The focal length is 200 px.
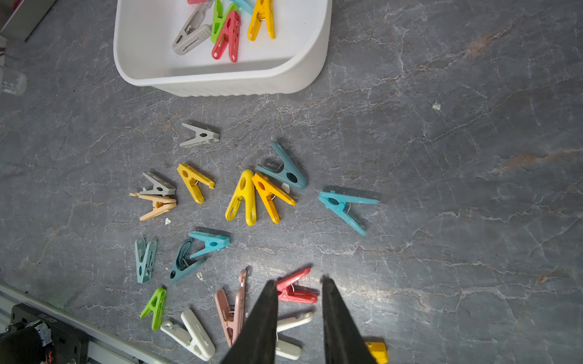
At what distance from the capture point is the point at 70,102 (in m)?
0.37

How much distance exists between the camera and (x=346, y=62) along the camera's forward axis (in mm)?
216

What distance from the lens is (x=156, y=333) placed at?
0.918 feet

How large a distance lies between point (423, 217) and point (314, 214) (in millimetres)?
100

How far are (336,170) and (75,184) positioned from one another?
446 millimetres

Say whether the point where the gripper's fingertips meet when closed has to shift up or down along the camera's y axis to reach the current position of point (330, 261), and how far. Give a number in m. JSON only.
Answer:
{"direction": "down", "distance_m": 0.030}

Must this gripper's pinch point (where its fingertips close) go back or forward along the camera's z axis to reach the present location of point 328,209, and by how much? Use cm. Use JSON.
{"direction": "forward", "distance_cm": 11.9}

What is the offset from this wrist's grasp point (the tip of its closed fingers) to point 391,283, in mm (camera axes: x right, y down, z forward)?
(89, 42, 97)

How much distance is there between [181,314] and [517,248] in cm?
36.2

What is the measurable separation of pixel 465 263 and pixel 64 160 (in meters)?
0.60

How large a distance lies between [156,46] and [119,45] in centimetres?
4.4

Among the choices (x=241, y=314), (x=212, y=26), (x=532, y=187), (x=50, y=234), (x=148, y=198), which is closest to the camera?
(x=532, y=187)

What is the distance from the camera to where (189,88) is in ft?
0.73

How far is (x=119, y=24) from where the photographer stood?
0.23 meters

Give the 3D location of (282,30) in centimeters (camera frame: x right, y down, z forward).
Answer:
(-1.5, -15.9, 23.9)

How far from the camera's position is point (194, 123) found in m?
0.28

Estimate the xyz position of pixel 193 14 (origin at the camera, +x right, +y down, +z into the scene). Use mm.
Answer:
(-133, -198, 269)

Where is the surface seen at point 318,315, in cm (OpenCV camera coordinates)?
(2.4, 13.4, 21.3)

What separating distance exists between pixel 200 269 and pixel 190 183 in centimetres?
10.4

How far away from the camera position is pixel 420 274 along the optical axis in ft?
0.61

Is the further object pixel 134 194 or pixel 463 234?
pixel 134 194

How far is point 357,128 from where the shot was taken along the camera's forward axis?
0.686ft

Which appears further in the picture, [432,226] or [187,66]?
[187,66]

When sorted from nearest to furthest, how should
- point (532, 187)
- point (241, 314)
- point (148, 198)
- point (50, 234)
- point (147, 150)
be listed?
point (532, 187), point (241, 314), point (148, 198), point (147, 150), point (50, 234)

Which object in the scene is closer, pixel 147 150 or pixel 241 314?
pixel 241 314

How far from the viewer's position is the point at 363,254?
20.1 cm

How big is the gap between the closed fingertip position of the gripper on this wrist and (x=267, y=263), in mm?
147
